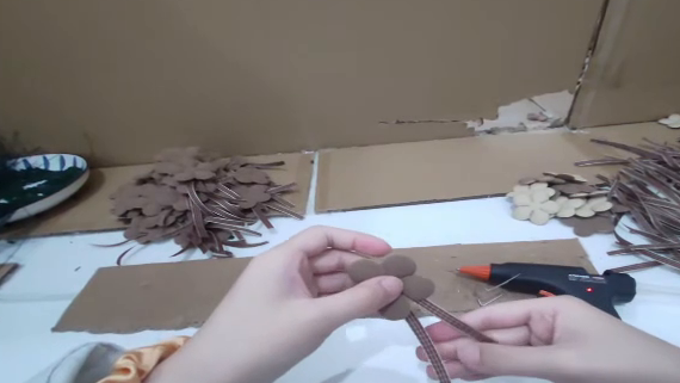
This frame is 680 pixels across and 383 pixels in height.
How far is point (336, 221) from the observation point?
0.39m

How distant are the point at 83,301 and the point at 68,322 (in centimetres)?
2.5

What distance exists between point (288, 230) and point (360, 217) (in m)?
0.07

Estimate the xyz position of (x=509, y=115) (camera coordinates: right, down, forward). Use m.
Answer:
(0.251, -0.148, 0.565)

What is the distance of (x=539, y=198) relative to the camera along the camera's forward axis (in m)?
0.35

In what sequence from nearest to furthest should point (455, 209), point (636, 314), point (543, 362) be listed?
point (543, 362) → point (636, 314) → point (455, 209)

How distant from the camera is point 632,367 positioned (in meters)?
0.12

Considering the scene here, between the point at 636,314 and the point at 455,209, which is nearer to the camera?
the point at 636,314

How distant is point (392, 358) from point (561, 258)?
0.18 m

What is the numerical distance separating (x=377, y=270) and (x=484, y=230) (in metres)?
0.19

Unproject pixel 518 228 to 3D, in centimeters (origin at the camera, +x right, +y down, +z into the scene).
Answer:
(16.8, 4.5, 34.1)

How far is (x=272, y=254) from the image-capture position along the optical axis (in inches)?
7.26

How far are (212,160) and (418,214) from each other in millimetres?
251

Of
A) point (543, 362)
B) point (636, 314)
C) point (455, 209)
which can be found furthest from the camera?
point (455, 209)

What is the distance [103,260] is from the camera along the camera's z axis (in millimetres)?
391

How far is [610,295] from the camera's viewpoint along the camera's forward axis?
0.23 meters

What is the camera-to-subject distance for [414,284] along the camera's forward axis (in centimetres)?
18.9

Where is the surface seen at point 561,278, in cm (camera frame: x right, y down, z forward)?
(15.9, 8.2, 24.9)

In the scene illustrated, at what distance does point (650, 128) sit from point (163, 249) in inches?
23.79

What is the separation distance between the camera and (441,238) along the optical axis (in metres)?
0.34

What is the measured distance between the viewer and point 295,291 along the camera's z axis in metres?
0.17

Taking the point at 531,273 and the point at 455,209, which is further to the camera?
the point at 455,209

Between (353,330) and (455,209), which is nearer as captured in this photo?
(353,330)
